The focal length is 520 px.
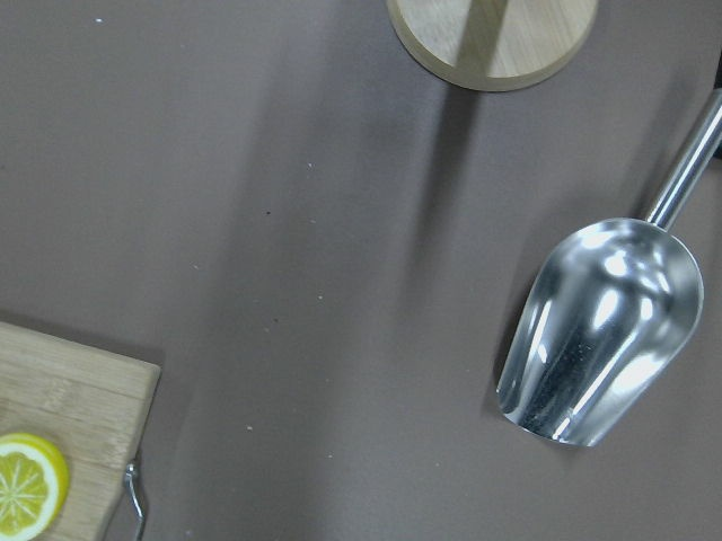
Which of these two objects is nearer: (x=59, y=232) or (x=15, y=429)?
(x=15, y=429)

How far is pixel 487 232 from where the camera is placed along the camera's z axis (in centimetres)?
35.7

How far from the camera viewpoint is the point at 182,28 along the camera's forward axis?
36.8cm

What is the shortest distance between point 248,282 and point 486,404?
6.99 inches

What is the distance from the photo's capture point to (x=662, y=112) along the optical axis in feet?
1.210

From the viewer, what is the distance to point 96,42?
0.366m

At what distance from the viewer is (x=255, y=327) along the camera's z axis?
1.137ft

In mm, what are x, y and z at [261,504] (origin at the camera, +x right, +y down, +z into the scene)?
(-65, 151, 335)

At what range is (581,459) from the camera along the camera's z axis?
342mm

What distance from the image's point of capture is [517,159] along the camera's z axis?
36.3cm

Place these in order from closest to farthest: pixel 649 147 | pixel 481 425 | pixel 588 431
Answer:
pixel 588 431 < pixel 481 425 < pixel 649 147

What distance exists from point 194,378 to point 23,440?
103 millimetres

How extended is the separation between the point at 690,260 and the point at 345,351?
0.708 ft

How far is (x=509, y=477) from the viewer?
34.0 centimetres

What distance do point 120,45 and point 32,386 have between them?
0.776ft

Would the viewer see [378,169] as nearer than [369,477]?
No

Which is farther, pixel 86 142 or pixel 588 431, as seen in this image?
pixel 86 142

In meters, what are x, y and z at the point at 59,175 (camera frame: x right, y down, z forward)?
(-0.207, -0.064, 0.355)

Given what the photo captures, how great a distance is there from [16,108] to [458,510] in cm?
40.4

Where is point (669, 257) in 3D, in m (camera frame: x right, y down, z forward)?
(0.182, -0.007, 0.309)

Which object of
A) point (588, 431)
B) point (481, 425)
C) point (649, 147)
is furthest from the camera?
point (649, 147)

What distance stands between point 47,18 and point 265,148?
0.597ft

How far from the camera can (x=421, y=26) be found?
0.359 metres
